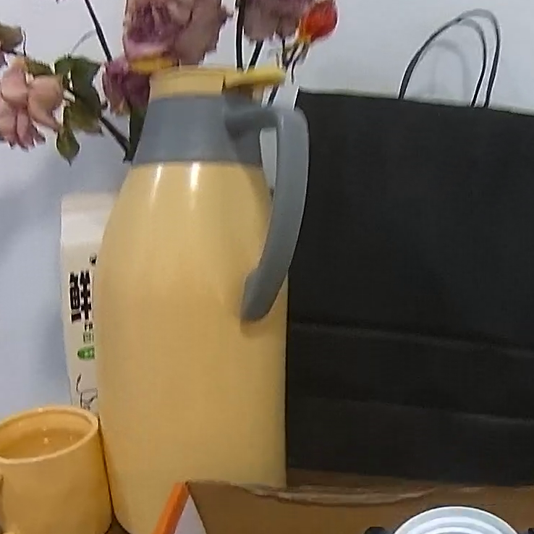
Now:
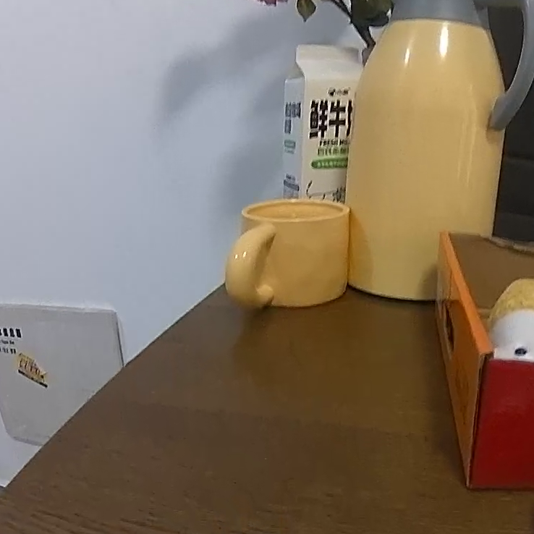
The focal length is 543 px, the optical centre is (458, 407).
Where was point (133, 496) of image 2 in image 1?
out of view
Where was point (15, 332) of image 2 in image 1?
out of view
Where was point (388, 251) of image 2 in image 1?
[141, 488]
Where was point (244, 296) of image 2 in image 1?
out of view
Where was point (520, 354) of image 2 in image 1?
out of view
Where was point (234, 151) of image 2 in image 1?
[49, 307]
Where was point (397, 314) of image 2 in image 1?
out of view
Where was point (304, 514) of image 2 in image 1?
out of view
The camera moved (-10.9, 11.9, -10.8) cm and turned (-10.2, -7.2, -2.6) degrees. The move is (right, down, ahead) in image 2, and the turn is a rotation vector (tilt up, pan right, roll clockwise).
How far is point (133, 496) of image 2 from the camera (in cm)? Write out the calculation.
Same point in image 1: out of view, so can't triangulate
Depth by eye ≈ 22.3 cm
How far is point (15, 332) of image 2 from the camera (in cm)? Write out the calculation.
Same point in image 1: out of view, so can't triangulate
Depth by eye ≈ 78.4 cm
